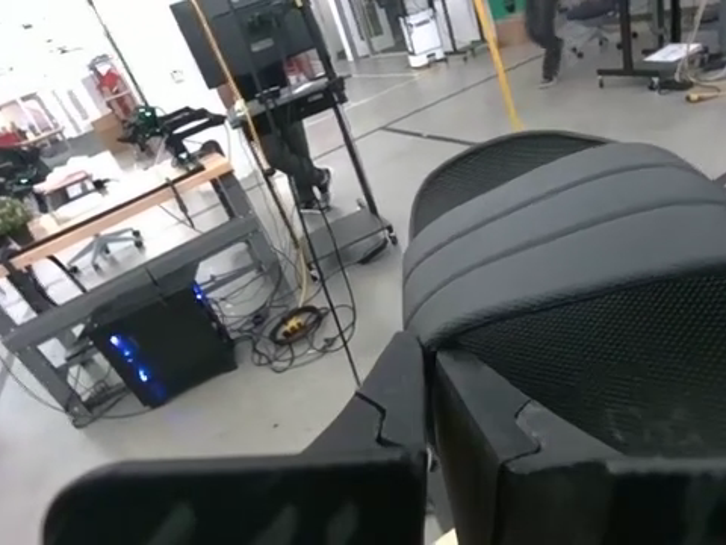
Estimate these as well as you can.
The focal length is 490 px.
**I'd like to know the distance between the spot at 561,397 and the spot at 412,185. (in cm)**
341.3 centimetres

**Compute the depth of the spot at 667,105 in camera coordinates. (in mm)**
3331 millimetres

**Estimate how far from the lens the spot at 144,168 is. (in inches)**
104.1 inches

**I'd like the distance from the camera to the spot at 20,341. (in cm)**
217.6 centimetres

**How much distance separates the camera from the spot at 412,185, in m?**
3.457 metres

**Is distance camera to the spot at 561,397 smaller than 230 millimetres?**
Yep

